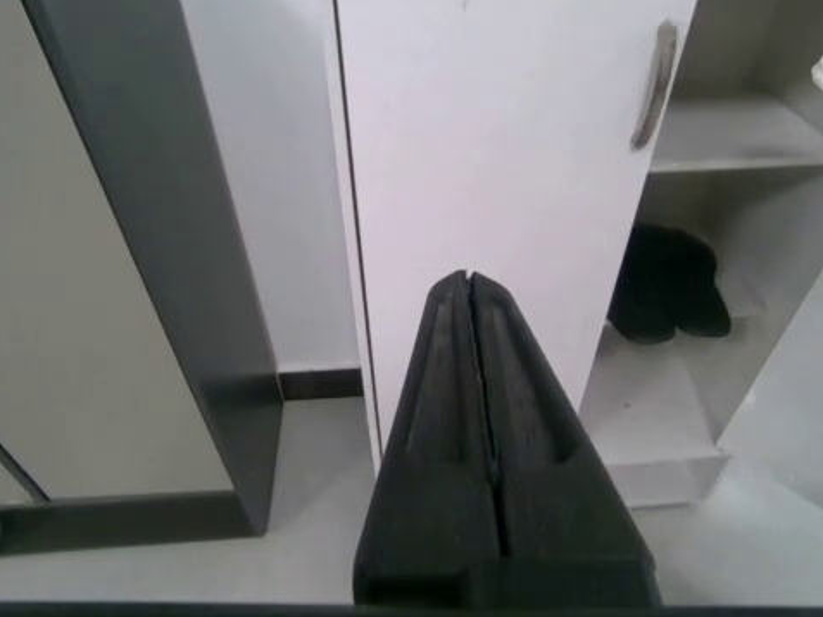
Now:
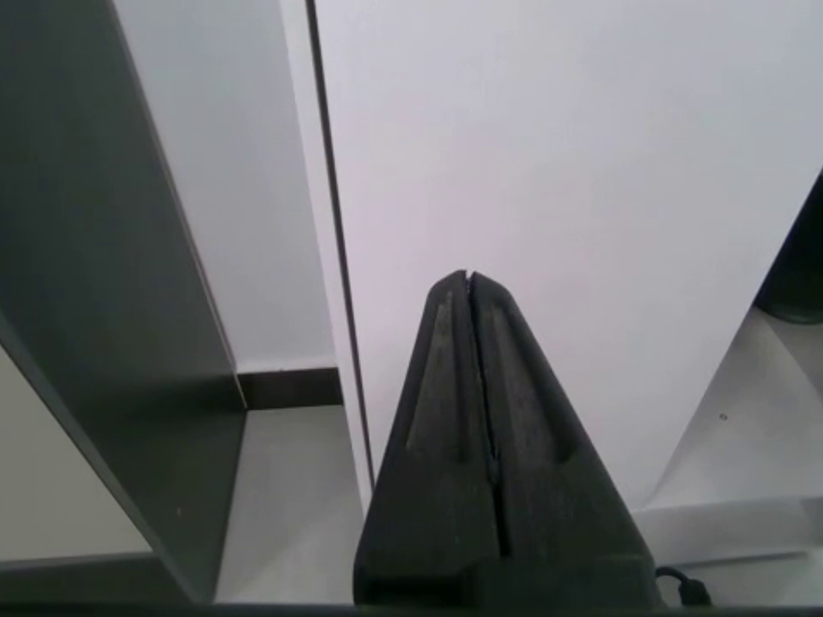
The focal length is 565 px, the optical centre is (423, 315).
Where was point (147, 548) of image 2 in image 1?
[230, 488]
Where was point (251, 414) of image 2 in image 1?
[286, 404]
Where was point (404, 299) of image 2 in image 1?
[398, 331]
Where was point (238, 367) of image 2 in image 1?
[279, 368]
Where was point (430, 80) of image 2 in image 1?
[409, 230]
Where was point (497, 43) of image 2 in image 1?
[441, 215]
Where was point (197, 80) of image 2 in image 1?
[264, 178]
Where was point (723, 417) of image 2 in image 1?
[626, 405]
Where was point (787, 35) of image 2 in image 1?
[585, 207]
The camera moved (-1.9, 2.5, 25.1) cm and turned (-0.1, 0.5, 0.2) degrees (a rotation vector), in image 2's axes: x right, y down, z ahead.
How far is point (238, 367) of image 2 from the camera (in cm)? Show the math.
In image 1: (279, 368)
Lens distortion: small
Corrected for the turn = (279, 368) rotated by (0.1, -0.5, -0.2) degrees = (274, 368)
Shift in x = 274 - 238 = 36 px
Pixels from centre = 274 - 423 = -149 px
Depth = (focal length × move right - pixels from centre × move ahead) / shift = (565 × (-1.9) - (-149) × 25.1) / 36 = (-1073.5 - (-3739.9)) / 36 = 2666.4 / 36 = 74.1 cm
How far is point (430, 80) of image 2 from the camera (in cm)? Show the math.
In image 1: (409, 230)
Lens distortion: small
Corrected for the turn = (409, 230) rotated by (0.1, -0.5, -0.2) degrees = (404, 229)
Shift in y = 229 - 80 = 149 px
Pixels from centre = 229 - 315 = -86 px
Depth = (focal length × move down - pixels from centre × move ahead) / shift = (565 × 2.5 - (-86) × 25.1) / 149 = (1412.5 - (-2158.6)) / 149 = 3571.1 / 149 = 24.0 cm
